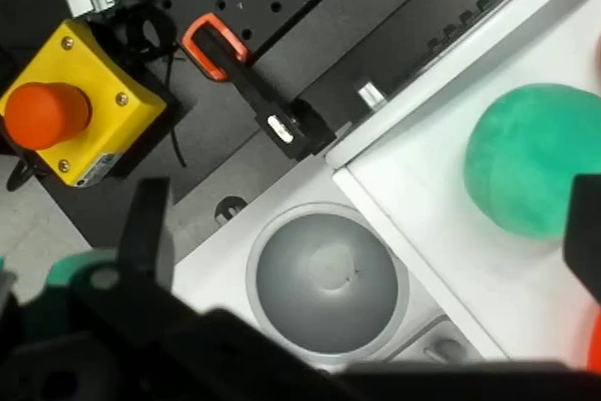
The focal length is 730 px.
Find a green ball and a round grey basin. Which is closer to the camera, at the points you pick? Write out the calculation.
Green ball: pixel (555, 135), depth: about 28.6 cm
Round grey basin: pixel (324, 272), depth: about 78.2 cm
Comparison: 28.6 < 78.2
Answer: green ball
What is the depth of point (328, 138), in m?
0.541
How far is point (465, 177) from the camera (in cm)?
31.3
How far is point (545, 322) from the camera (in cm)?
34.3
